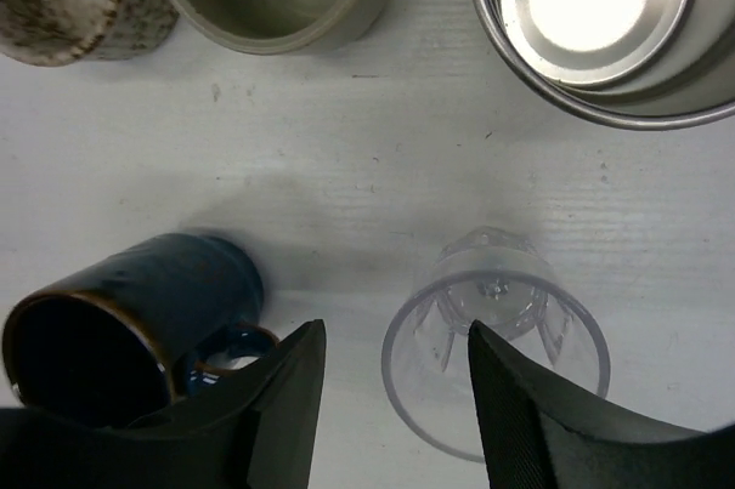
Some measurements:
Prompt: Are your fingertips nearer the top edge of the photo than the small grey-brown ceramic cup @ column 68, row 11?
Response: no

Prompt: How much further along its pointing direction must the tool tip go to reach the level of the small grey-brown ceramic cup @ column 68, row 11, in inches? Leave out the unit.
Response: 4.5

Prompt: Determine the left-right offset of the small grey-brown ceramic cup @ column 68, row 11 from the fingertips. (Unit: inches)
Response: left: 5.1

